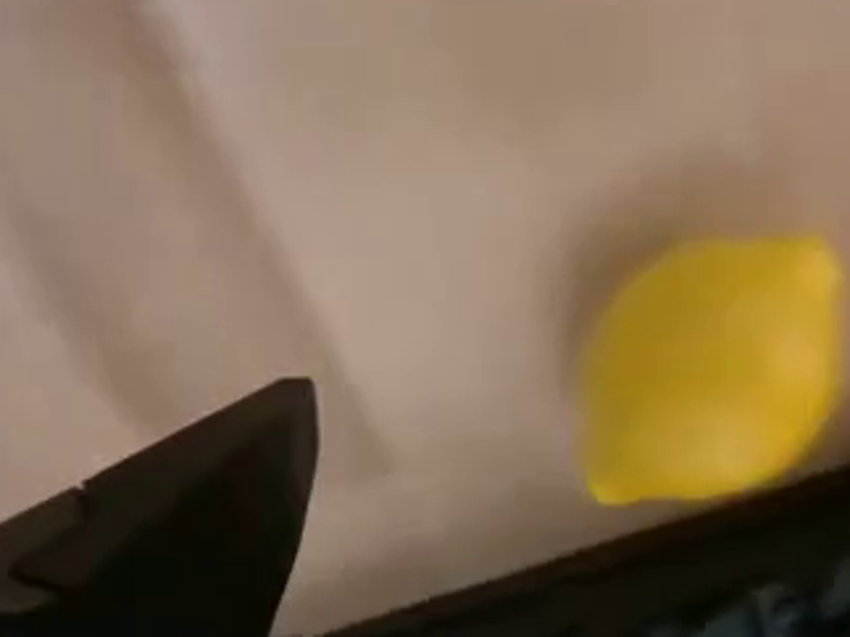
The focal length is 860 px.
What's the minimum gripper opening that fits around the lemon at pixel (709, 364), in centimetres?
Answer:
roughly 5.0 cm
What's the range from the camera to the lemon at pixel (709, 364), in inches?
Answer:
6.2 in, roughly.
